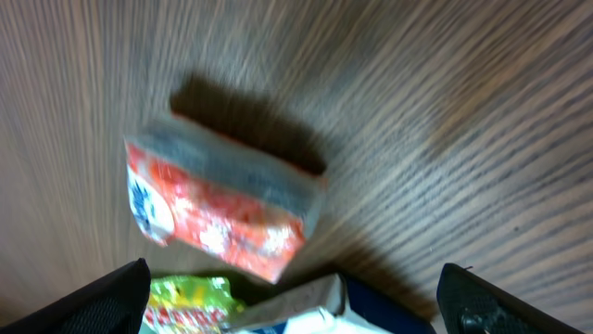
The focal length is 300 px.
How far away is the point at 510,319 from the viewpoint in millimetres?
64

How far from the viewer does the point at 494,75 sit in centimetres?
8.3

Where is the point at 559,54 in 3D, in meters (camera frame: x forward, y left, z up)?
(0.076, -0.068, 0.028)

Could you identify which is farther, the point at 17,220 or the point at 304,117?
the point at 17,220

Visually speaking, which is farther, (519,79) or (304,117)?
(304,117)

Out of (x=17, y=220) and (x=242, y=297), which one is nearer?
(x=242, y=297)

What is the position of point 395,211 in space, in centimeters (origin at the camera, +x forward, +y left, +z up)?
(12.8, -4.3, -1.9)

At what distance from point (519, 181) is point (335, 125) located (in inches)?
2.58

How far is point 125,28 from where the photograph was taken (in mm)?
110

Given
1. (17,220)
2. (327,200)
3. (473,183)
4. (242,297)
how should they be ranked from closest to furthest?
(473,183) → (327,200) → (242,297) → (17,220)

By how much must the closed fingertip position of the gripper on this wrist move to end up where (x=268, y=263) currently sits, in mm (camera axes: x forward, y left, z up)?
(22, 10, -3)

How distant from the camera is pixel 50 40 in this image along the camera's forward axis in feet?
0.407

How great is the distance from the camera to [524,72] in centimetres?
8.1

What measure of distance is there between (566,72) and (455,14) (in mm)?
33

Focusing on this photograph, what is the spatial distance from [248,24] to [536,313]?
0.105 metres

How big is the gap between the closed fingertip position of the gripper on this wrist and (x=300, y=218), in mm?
20

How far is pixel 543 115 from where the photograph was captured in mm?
86

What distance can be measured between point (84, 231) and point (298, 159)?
222 millimetres

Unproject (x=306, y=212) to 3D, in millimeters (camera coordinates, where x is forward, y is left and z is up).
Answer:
(107, -4, -17)

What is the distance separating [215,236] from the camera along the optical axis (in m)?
0.113

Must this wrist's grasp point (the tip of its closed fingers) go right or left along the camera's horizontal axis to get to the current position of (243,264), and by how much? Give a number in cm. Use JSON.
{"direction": "left", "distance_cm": 2.0}

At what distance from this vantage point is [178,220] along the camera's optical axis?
114 millimetres

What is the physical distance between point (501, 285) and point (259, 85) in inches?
5.56

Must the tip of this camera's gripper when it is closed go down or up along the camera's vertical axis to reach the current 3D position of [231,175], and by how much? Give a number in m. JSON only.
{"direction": "up", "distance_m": 0.031}

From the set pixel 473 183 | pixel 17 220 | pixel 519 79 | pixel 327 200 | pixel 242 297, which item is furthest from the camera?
pixel 17 220

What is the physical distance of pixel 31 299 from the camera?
513 millimetres
